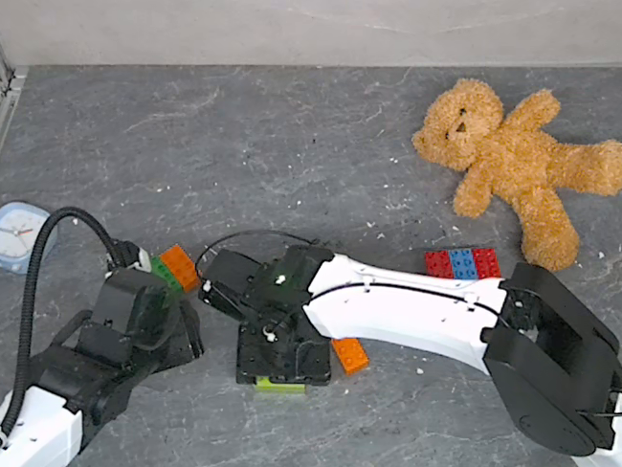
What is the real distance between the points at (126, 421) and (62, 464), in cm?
29.6
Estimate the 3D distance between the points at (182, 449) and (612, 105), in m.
0.874
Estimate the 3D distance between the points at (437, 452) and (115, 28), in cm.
82.8
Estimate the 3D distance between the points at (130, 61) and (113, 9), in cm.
11.7
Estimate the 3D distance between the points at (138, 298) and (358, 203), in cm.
47.0
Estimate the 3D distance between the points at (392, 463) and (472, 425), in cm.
11.0
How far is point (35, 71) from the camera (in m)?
1.236
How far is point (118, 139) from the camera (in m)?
1.139
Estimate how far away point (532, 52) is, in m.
1.239
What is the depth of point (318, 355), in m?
0.800
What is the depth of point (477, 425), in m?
0.852
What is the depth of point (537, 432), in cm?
53.6
